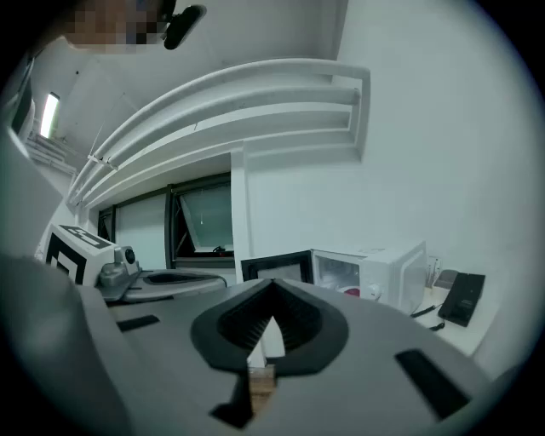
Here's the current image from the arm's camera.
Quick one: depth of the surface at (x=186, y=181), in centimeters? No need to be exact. 120 cm.
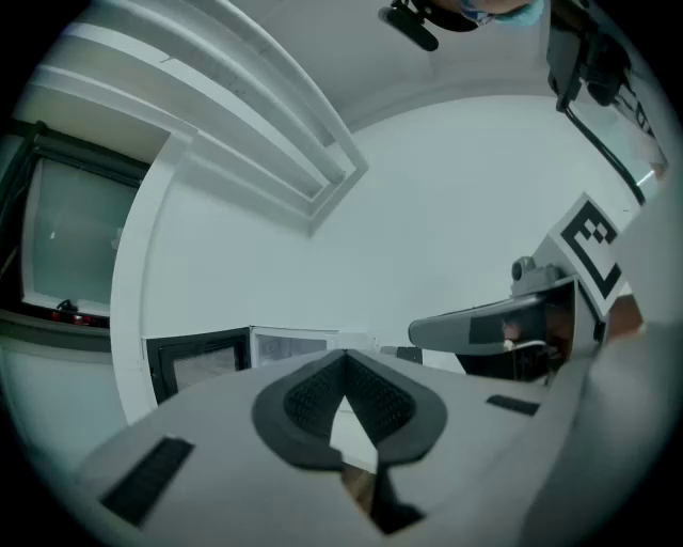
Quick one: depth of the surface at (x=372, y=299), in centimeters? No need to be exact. 95 cm.
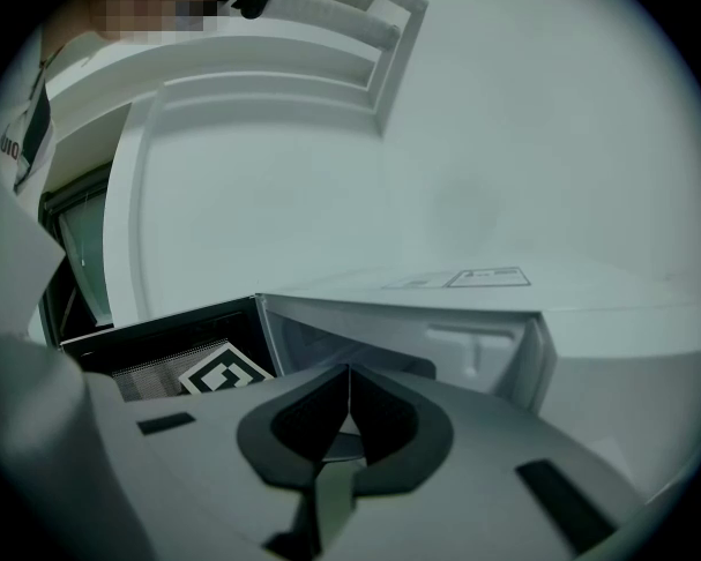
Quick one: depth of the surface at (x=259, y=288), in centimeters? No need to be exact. 48 cm.
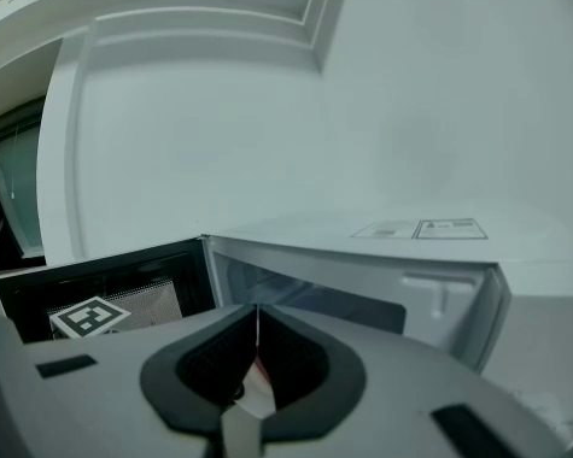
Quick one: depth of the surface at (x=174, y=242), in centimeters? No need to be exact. 26 cm.
